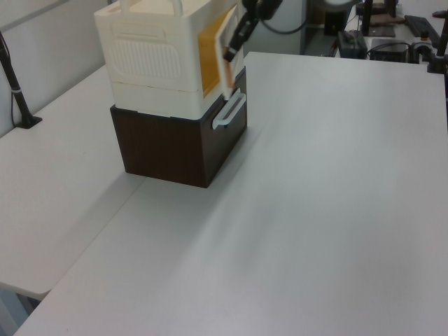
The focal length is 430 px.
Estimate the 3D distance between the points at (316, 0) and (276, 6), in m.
0.13
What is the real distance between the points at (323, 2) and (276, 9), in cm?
14.7
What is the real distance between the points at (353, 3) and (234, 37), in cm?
25.3
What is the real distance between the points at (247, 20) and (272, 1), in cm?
6.4
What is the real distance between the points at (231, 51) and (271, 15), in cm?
12.2
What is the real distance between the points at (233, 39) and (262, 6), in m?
0.09
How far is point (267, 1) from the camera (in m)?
0.85
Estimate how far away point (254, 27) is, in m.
0.91
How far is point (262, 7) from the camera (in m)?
0.86
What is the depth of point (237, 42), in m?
0.91
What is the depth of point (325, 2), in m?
0.75
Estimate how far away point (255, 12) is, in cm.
87.0
